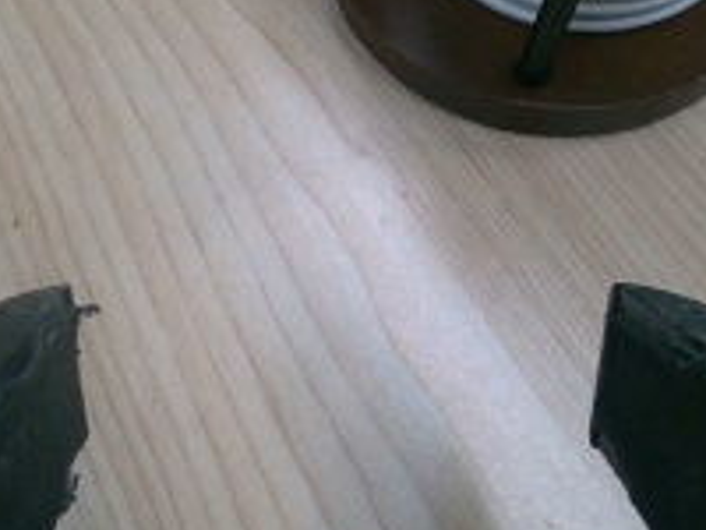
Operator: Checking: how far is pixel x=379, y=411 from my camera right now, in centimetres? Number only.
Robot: 15.4
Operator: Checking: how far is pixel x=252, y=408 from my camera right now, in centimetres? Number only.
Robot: 15.4
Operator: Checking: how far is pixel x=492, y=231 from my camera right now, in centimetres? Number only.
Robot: 17.1
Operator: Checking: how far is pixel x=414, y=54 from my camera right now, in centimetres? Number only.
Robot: 17.6
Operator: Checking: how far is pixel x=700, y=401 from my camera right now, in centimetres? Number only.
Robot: 8.2
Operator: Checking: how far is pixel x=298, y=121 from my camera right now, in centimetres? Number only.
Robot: 18.1
